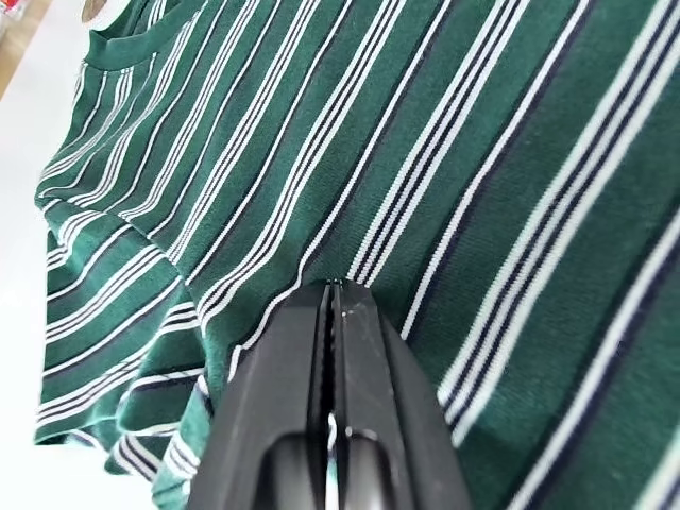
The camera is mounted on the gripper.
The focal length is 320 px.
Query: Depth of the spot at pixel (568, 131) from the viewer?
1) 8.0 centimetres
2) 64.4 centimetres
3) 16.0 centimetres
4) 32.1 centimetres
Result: 1
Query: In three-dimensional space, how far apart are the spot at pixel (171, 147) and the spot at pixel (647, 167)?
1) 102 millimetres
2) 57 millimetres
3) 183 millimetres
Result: 3
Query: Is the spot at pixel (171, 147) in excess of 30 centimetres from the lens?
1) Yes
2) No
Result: 2
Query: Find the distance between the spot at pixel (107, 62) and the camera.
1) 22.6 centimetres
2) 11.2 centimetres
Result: 1
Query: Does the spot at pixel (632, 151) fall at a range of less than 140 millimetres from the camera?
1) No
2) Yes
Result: 2
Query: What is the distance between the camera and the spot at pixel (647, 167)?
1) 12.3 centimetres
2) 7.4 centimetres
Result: 2
